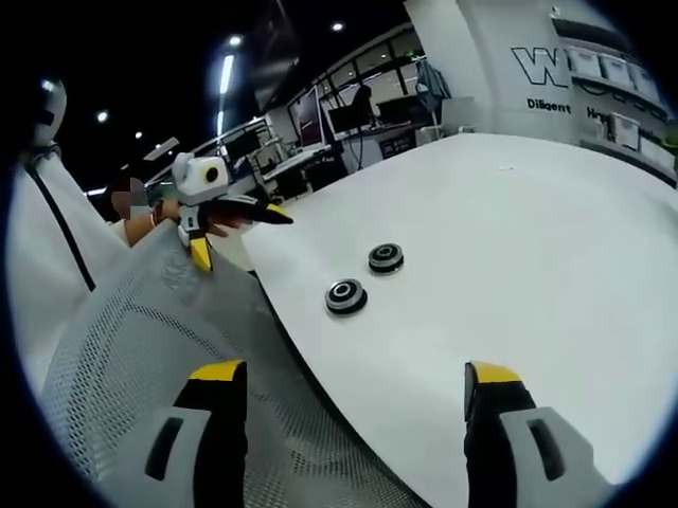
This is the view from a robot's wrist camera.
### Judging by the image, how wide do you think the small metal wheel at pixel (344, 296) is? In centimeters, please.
From the image, the width of the small metal wheel at pixel (344, 296) is estimated at 4.4 cm.

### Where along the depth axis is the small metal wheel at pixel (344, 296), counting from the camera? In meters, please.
The small metal wheel at pixel (344, 296) lies at roughly 0.232 m from the camera.

